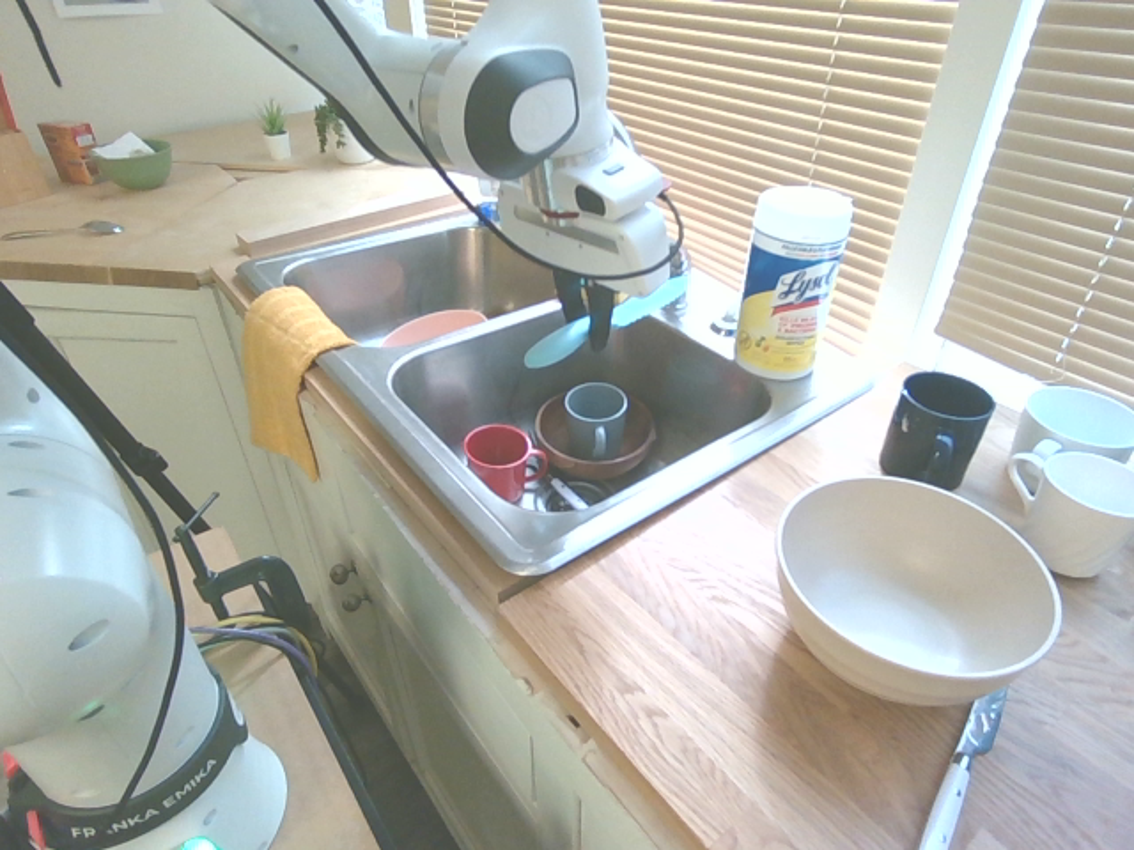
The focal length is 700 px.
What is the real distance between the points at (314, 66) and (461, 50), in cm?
11.0
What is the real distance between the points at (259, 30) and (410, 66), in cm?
9.6
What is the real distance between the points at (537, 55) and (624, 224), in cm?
14.5
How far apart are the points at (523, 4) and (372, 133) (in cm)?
15.0
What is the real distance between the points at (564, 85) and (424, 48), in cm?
9.9
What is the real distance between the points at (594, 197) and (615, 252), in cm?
5.8
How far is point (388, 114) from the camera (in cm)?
51.2
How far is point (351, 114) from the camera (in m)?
0.535
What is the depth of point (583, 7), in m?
0.506
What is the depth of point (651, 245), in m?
0.583
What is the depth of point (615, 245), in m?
0.601
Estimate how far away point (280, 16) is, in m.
0.449
